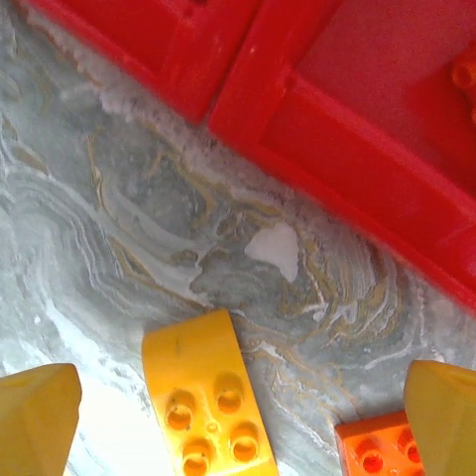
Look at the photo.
- Suppose a robot must pull the red tray at (x=385, y=151), not push it, so it ends up further off-centre in the image. Which side of the red tray at (x=385, y=151) should the gripper hold, left or right?
- right
- The red tray at (x=385, y=151) would end up on which side, right or left, if the picture were turned through 180°?
- left
